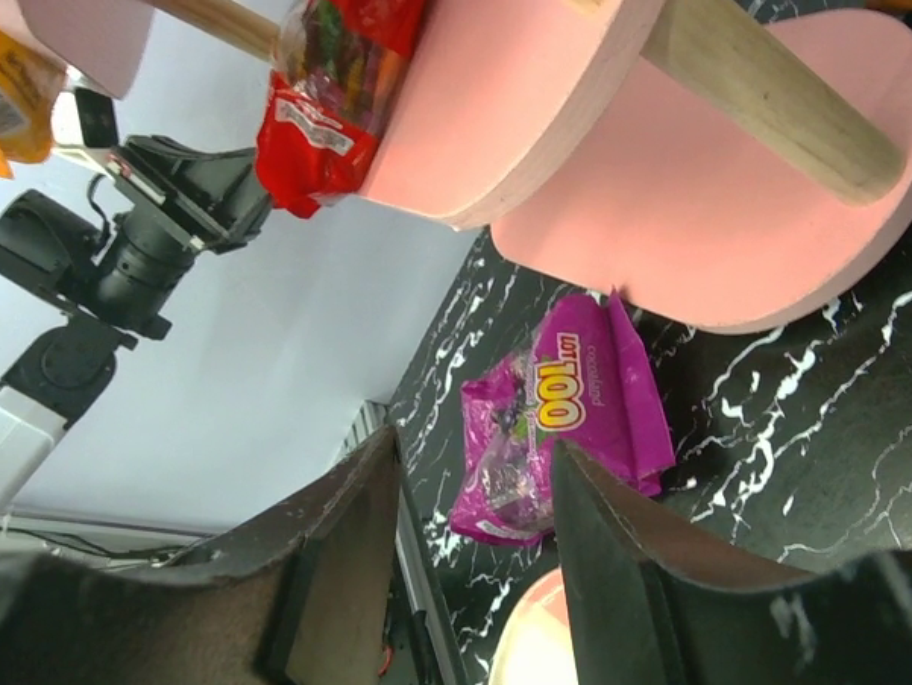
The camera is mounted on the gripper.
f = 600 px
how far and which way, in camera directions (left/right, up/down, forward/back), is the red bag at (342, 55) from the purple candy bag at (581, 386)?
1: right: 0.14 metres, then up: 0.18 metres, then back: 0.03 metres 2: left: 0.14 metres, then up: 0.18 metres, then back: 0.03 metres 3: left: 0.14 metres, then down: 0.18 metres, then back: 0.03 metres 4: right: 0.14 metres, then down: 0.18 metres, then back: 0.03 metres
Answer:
2
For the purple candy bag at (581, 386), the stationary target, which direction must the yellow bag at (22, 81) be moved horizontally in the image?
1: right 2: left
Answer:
1
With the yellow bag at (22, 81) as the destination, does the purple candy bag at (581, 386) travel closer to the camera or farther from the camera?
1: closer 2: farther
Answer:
1
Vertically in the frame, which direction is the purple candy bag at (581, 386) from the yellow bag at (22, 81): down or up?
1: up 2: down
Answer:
2
